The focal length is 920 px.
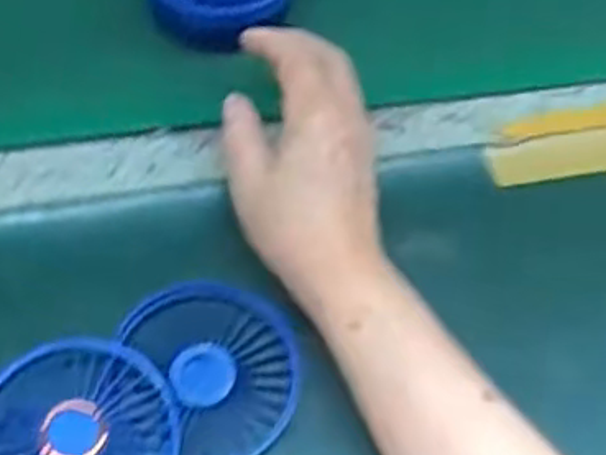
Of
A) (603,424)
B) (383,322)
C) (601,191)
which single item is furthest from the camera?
(601,191)

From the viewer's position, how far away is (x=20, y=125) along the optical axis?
1.04 meters

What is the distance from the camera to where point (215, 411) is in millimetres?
409

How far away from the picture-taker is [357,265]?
1.326ft

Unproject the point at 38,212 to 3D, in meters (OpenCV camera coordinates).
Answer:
(-0.134, -0.007, 0.464)

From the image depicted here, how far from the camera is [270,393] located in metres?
0.42

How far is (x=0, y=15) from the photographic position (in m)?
1.02

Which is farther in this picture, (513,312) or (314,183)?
(513,312)

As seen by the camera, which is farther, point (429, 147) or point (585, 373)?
point (429, 147)

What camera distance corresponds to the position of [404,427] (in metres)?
0.37

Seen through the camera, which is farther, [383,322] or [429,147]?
[429,147]

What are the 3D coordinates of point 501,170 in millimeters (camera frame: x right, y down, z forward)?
(107, -31, 498)

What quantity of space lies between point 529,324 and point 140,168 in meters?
0.21

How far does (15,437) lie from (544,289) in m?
0.27

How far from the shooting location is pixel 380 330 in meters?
0.39

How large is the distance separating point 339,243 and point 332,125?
57mm

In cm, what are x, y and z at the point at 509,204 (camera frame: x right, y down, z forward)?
(11.0, -1.2, 49.3)

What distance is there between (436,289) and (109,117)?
27.51 inches

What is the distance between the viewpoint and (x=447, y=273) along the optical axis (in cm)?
47.4

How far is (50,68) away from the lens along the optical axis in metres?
1.04

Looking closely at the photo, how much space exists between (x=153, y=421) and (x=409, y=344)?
0.12 meters

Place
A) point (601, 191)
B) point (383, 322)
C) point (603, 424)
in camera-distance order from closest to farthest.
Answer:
point (383, 322), point (603, 424), point (601, 191)
